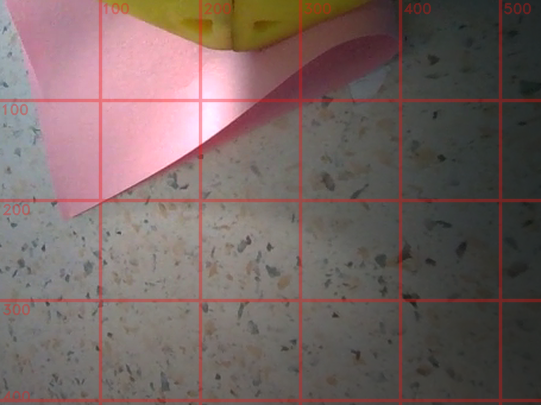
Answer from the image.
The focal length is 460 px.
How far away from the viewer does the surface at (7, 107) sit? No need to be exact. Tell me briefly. 133 millimetres or so.
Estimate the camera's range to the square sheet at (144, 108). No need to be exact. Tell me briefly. I'd say 107 millimetres.
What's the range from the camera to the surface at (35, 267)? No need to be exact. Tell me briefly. 129 millimetres.
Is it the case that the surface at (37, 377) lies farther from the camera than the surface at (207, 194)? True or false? True.
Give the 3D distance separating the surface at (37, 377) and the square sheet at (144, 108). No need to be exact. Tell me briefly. Approximately 85 millimetres.
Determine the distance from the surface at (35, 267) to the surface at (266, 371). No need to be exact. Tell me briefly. About 77 millimetres apart.
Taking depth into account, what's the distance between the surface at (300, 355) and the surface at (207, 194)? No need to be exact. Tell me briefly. Estimated: 38 millimetres.
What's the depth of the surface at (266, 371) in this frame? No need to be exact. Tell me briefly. Close to 95 millimetres.
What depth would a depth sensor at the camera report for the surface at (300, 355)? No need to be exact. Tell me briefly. The camera is 91 millimetres from the surface at (300, 355).
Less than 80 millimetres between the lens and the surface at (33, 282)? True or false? False.
